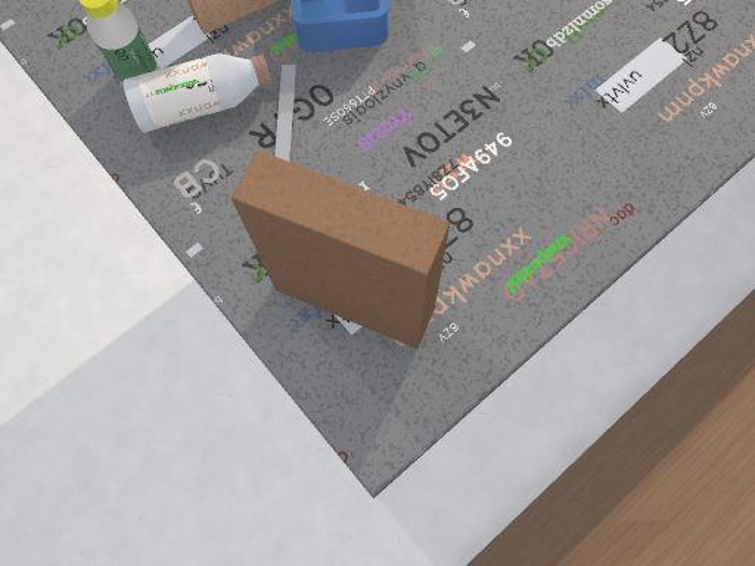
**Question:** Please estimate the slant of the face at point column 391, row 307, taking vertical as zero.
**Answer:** 0°.

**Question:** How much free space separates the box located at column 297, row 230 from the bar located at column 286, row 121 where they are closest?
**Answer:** 73 millimetres.

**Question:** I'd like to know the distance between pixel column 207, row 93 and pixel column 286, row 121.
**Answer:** 82 millimetres.

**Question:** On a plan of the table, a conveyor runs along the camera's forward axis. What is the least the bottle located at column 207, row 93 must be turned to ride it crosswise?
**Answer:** 18°.

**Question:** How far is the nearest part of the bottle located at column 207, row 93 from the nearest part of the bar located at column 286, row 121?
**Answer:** 12 millimetres.

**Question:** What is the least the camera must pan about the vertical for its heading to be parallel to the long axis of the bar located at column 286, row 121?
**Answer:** 4°.

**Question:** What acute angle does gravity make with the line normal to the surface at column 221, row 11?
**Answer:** 90°.

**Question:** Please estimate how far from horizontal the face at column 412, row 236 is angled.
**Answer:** 0°.

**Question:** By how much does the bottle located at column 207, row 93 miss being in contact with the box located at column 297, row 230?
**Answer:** 167 millimetres.

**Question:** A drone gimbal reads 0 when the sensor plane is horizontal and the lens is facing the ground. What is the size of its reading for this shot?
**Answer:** 20°.

